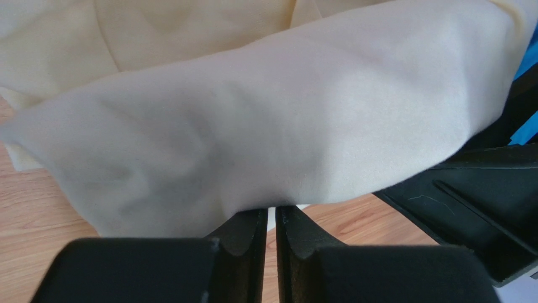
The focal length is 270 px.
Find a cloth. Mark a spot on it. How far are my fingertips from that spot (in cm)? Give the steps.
Where the fingertips would meet: pixel (271, 189), depth: about 14.9 cm
Cloth: pixel (301, 118), depth: about 11.6 cm
Forward = object depth - fingertip depth = 11.6 - 14.9 = -3.3 cm
Right of the fingertips: about 1.3 cm
Down from the fingertips: about -3.4 cm
Distance = sqrt(forward^2 + right^2 + down^2) = sqrt((-3.3)^2 + 1.3^2 + (-3.4)^2) = 4.9 cm
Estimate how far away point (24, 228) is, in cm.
13.1
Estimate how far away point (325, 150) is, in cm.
11.9
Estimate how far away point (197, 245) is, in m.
0.033
